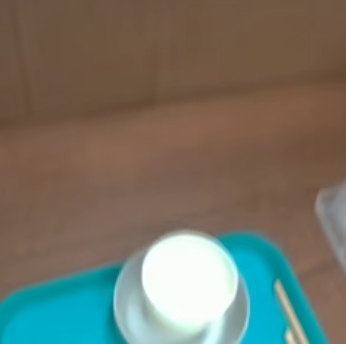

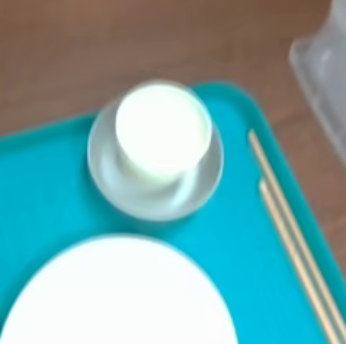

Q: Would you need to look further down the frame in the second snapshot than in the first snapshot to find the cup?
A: No.
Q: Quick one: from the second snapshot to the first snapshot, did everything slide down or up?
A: Down.
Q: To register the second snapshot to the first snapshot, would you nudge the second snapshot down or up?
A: Down.
